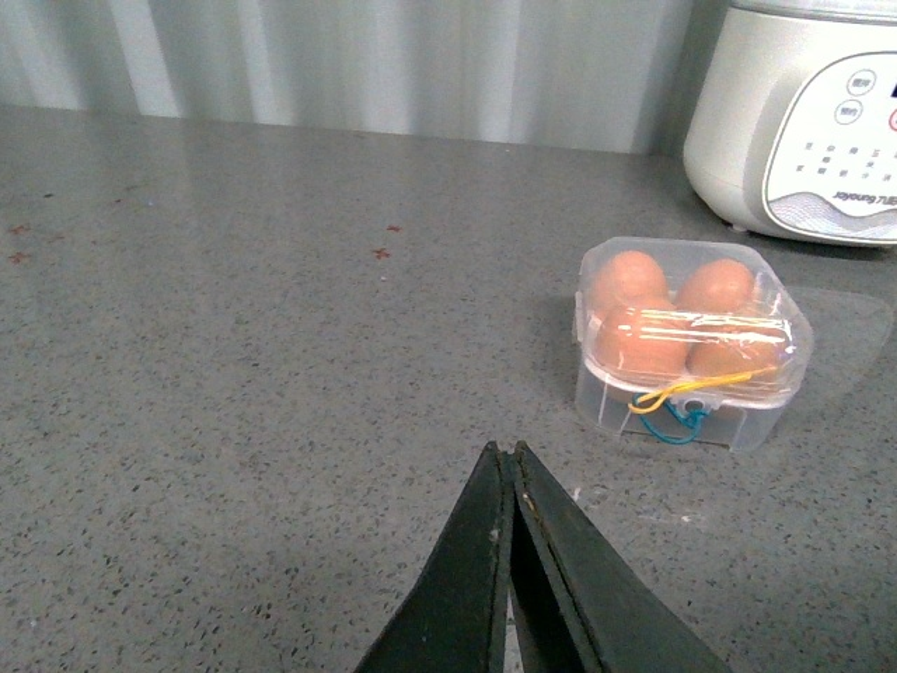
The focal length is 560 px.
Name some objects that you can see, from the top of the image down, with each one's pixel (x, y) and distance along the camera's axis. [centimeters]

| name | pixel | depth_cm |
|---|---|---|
| white rice cooker | [792, 133] | 41.1 |
| brown egg | [627, 276] | 28.6 |
| brown egg | [726, 285] | 28.7 |
| brown egg | [644, 338] | 25.3 |
| clear plastic egg container | [680, 341] | 25.1 |
| brown egg | [743, 345] | 24.4 |

